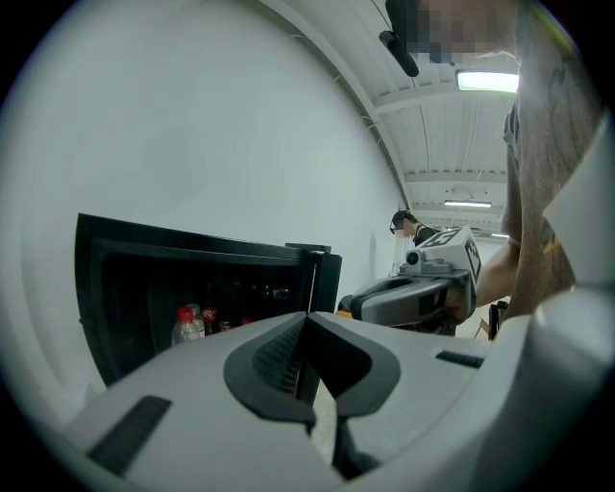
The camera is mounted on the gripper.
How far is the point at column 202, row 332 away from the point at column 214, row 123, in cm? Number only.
75.5
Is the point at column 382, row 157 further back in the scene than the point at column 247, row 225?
yep
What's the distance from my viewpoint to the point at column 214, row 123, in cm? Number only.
42.9
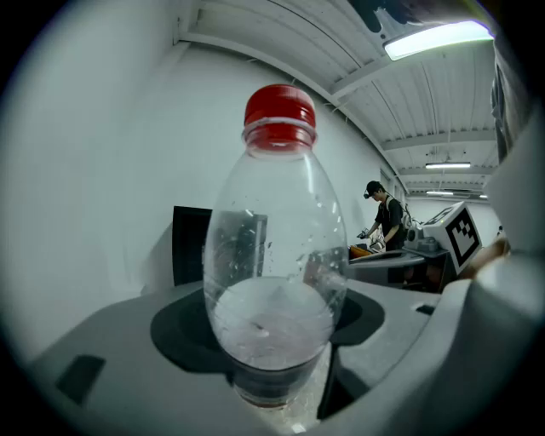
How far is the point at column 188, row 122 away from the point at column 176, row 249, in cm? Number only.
95.5
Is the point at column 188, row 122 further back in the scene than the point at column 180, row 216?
yep
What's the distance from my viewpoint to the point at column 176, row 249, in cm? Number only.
50.0
